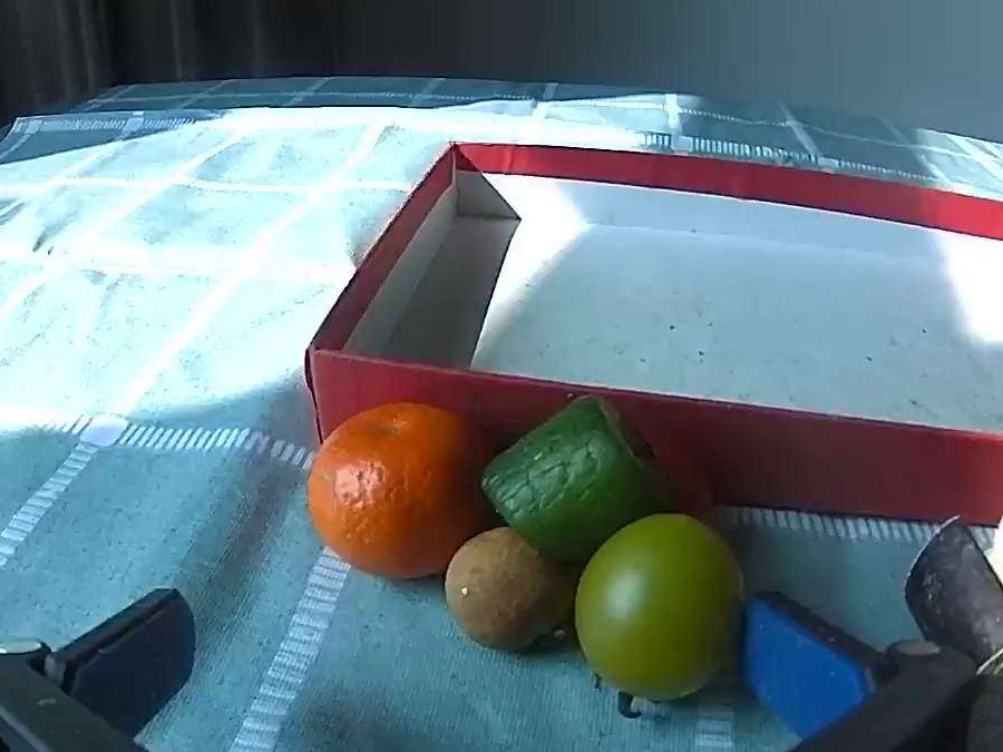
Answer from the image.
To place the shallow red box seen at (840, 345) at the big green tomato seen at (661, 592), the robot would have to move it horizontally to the left in the image.
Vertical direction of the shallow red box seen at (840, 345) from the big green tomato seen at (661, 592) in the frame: up
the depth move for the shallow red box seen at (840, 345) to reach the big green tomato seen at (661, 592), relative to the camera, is closer
